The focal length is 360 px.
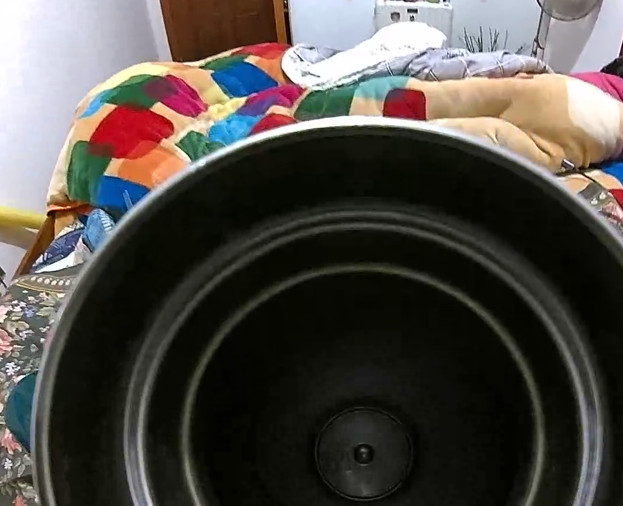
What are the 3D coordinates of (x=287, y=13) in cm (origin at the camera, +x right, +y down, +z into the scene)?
(-18.1, -132.8, 168.0)

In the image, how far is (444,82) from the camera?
2.021 ft

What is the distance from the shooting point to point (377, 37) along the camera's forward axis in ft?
2.75

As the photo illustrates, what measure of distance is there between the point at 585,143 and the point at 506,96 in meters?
0.16

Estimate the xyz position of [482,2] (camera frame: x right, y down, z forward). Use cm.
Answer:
(86.5, -144.9, 148.7)

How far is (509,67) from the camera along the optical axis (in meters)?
0.59

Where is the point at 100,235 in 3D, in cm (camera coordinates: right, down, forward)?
(-35.2, -3.7, 52.7)

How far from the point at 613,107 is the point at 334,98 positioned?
553mm

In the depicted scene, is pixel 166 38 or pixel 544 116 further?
pixel 166 38

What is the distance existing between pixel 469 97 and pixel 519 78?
0.11 meters

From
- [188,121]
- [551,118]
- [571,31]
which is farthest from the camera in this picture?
[571,31]

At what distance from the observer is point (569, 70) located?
1.43m

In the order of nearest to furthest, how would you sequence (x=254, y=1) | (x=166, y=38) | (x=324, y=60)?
(x=324, y=60)
(x=254, y=1)
(x=166, y=38)

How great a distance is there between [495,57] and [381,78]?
25.5cm

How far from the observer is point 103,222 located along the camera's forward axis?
0.54 metres

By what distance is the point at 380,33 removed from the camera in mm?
852

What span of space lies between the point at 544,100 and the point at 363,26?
158.8 centimetres

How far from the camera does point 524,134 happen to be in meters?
0.51

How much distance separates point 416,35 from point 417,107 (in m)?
0.34

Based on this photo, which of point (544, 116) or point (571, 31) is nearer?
point (544, 116)

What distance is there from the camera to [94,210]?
1.851 feet

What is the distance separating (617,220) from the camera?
35.1 centimetres

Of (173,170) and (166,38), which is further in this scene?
(166,38)
